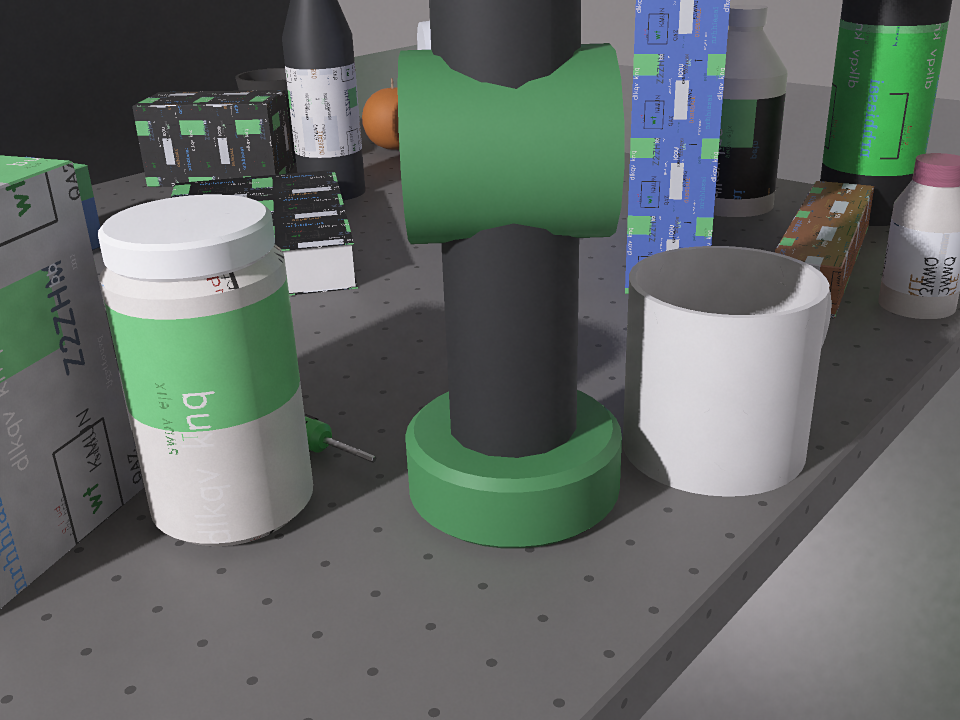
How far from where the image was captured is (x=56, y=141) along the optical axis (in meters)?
1.008

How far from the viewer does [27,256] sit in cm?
37.7

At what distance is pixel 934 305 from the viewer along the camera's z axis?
603 mm

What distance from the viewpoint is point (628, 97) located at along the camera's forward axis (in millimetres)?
4973

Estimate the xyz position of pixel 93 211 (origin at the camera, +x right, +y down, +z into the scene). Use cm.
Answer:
(-30.3, -11.7, 76.6)

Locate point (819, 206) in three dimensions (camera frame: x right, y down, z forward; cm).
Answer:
(24.5, -11.1, 70.5)

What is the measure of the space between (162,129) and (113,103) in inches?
7.02

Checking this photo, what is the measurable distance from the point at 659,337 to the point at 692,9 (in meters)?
0.249

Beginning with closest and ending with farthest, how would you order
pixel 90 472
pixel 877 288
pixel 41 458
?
pixel 41 458, pixel 90 472, pixel 877 288

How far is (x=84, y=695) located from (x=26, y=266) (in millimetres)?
162

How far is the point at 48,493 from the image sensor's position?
40.4 cm

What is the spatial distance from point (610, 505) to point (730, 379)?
0.075 meters

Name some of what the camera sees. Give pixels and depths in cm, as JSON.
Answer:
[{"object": "jar", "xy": [208, 365], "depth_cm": 37.7}, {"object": "bottle", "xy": [749, 117], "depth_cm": 76.2}]

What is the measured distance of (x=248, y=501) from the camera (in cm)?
40.8

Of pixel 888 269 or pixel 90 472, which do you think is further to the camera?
pixel 888 269

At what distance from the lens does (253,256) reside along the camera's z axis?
14.81 inches

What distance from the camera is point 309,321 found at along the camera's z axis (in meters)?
0.634

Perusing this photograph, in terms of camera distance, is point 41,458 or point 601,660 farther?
point 41,458
